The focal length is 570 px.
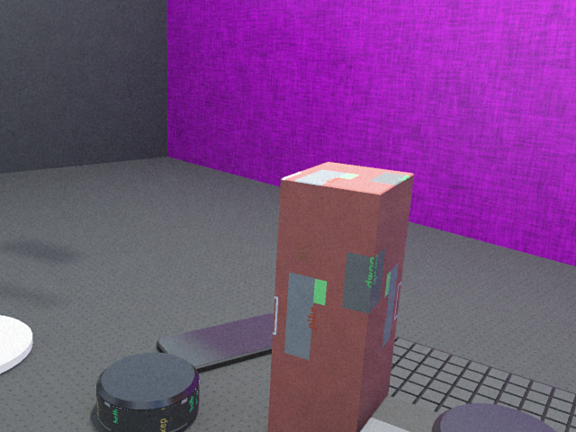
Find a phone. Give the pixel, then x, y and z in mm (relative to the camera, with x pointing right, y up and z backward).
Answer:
(222, 343), at (-68, -133, -591)

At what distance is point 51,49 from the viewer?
4.450 feet

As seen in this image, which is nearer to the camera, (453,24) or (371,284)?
(371,284)

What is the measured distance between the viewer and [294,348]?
0.395 meters

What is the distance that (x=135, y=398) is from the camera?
444mm

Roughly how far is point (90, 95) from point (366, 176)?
1.237m

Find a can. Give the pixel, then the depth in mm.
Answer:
(148,393), 450 mm

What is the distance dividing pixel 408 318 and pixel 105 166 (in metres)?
1.030

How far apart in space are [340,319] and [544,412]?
0.245m

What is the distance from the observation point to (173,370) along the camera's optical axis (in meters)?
0.486

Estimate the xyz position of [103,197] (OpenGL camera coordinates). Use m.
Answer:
(-0.383, 0.038, -1.172)

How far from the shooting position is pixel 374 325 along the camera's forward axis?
15.11 inches

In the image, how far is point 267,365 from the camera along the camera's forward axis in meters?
0.570

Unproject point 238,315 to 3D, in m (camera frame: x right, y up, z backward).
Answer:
(-0.060, -0.119, -0.676)

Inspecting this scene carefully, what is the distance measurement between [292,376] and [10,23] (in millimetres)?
1214

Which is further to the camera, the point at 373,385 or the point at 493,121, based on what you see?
the point at 493,121

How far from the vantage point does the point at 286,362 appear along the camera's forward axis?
40.1 cm

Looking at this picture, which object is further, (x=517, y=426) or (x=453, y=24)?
(x=453, y=24)

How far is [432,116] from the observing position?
3.447 feet
